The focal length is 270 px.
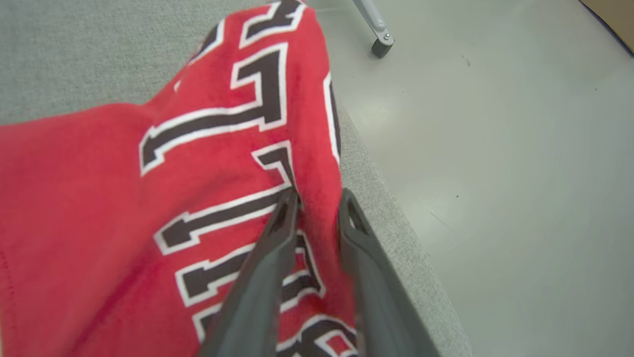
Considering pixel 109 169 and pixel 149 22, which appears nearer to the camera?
pixel 109 169

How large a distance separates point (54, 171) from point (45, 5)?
5.16 inches

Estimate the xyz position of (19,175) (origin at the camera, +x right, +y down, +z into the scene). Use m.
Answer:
(-0.112, -0.001, 0.090)

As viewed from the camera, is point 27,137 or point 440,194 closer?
point 27,137

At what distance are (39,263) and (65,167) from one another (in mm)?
36

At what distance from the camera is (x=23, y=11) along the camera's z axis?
0.14 metres

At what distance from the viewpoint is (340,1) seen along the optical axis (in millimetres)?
794

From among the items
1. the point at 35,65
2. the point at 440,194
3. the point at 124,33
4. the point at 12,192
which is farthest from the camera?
the point at 440,194

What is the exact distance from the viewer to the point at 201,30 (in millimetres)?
174

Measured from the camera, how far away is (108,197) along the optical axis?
9.7 centimetres

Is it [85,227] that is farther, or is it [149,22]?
[149,22]

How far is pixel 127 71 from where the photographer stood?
0.14 m

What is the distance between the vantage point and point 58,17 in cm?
14.3

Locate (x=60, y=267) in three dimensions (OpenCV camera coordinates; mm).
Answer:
(-89, 31, 85)

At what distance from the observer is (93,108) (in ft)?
0.36

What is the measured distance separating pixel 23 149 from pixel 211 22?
0.450 ft

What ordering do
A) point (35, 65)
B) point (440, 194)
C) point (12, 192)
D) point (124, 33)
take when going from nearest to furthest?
point (12, 192) → point (35, 65) → point (124, 33) → point (440, 194)

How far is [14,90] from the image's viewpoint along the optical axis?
0.389 ft

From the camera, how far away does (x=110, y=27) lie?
5.97 inches

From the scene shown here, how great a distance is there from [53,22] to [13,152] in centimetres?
10.2

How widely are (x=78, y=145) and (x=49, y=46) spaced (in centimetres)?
8.7

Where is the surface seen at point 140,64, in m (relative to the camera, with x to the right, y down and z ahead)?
(-0.104, -0.067, 0.148)
